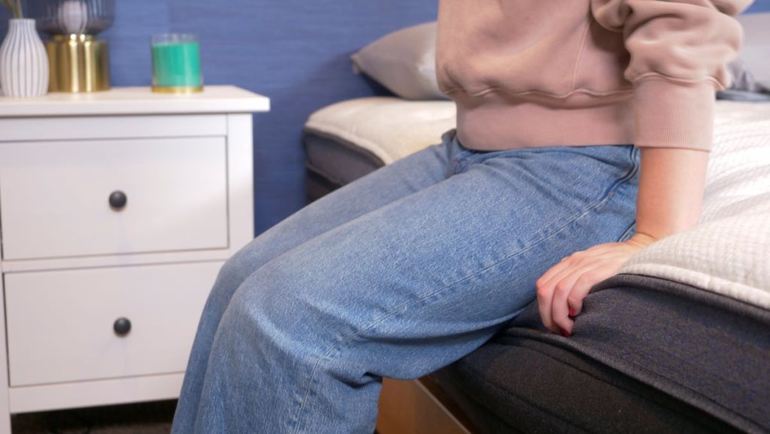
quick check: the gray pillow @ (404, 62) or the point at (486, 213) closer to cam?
The point at (486, 213) sits closer.
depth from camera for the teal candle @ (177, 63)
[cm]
241cm, roughly.
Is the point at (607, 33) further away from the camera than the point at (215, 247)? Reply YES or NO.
NO
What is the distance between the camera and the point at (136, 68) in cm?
Roughly 265cm.
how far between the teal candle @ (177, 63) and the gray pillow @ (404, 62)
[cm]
Close to 45cm.
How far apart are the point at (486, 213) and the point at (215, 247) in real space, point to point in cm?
That's roughly 84cm.
